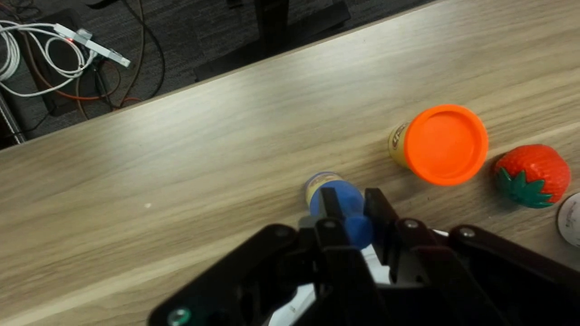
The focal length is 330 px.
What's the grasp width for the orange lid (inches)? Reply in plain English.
Best guess: 2.1 in.
